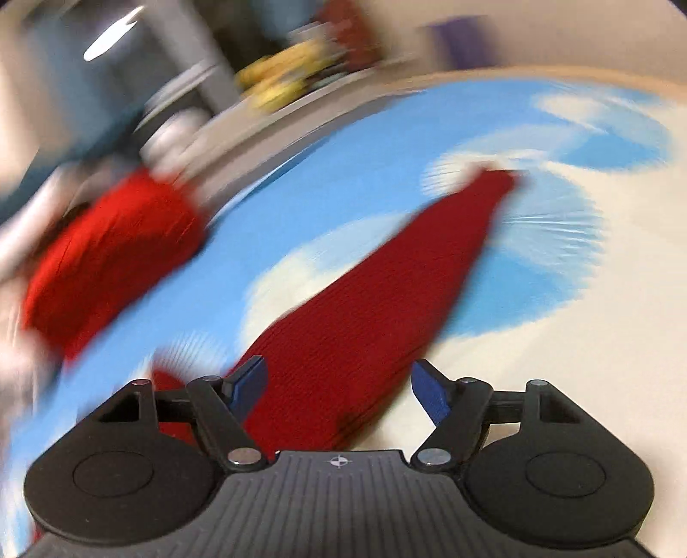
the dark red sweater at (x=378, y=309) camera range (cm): 26
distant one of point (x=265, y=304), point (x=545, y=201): point (x=265, y=304)
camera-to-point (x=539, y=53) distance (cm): 71
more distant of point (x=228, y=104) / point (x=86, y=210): point (x=228, y=104)
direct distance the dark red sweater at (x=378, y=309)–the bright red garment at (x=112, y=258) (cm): 60
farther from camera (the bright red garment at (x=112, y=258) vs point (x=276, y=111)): point (x=276, y=111)
